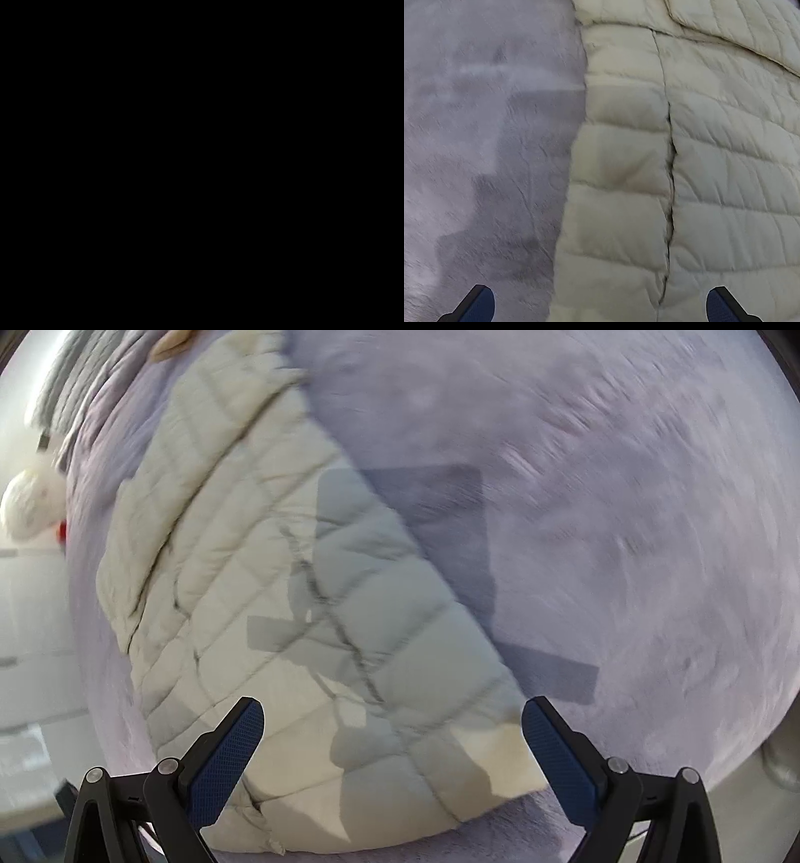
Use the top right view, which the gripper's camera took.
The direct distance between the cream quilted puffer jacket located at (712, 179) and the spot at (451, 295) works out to 17.4 cm.
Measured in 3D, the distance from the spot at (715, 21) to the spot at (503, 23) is 20.8 cm.
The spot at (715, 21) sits 22.5 cm from the camera.
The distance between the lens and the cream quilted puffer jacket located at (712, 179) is 14.4 cm.
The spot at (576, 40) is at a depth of 20.1 cm.
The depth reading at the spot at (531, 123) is 16.8 cm.
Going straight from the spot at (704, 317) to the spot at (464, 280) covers 14.2 cm.
